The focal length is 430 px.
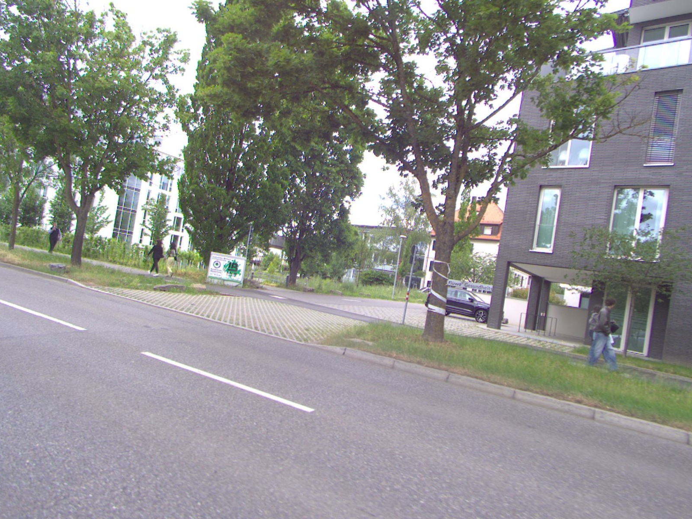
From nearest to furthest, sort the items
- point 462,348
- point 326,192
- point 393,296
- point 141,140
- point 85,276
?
point 462,348 < point 85,276 < point 141,140 < point 326,192 < point 393,296

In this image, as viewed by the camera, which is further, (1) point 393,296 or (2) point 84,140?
(1) point 393,296

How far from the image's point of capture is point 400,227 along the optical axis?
55.2 meters

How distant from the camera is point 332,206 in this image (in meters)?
25.8

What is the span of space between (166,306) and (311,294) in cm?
1371

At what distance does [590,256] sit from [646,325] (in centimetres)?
557

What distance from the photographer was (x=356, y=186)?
2701 cm

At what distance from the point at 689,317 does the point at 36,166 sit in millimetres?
28797

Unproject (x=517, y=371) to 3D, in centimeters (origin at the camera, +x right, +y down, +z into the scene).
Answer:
(295, 185, 729)

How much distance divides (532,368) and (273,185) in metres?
19.1

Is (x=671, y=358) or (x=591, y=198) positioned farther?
(x=591, y=198)

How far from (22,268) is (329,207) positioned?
15260 millimetres

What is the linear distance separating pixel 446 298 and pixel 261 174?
596 inches

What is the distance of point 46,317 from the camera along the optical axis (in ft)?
25.4

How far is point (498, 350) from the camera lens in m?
9.59

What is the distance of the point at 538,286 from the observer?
2375 cm

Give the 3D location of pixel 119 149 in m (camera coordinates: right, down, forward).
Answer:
(-9.44, -4.39, 17.87)

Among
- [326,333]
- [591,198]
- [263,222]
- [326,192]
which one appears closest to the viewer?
[326,333]

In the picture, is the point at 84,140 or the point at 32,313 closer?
the point at 32,313

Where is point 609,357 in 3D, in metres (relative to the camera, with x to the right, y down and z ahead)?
(6.67, 2.39, 10.78)

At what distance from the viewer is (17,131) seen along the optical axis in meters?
17.0

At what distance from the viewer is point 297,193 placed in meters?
31.0

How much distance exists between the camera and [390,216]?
176 ft
